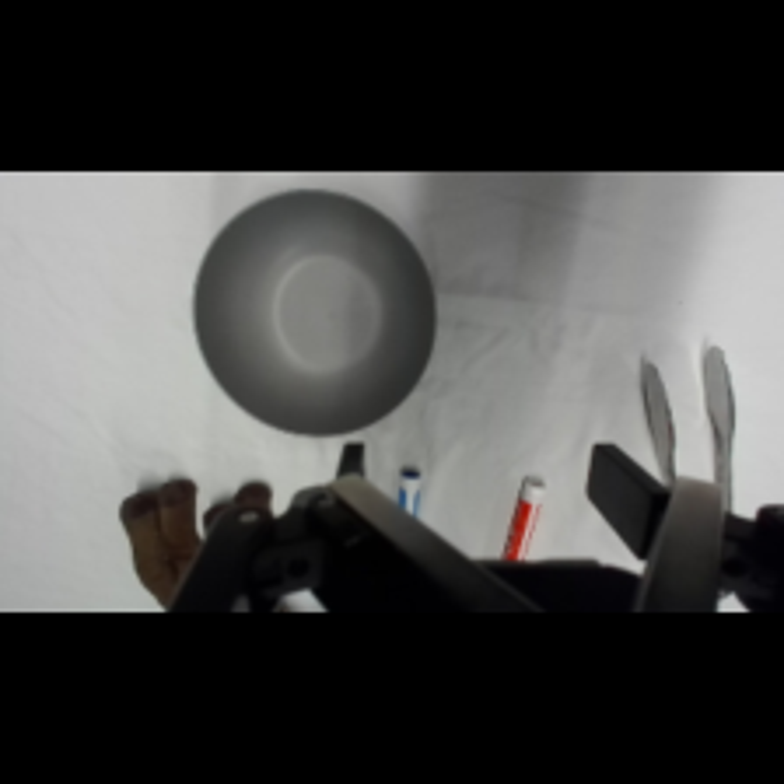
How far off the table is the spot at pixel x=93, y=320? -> It's 0 mm up.
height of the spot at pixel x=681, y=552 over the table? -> Its height is 290 mm.
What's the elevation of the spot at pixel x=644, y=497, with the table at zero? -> Its height is 257 mm.
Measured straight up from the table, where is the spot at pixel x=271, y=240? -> It's 17 mm up.
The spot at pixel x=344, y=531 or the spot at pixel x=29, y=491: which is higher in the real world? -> The spot at pixel x=344, y=531 is higher.
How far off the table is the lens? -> It's 365 mm up.
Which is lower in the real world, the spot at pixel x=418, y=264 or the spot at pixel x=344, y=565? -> It's the spot at pixel x=418, y=264.
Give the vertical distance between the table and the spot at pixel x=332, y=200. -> It's 21 mm up.
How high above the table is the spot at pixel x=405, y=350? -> Its height is 20 mm.
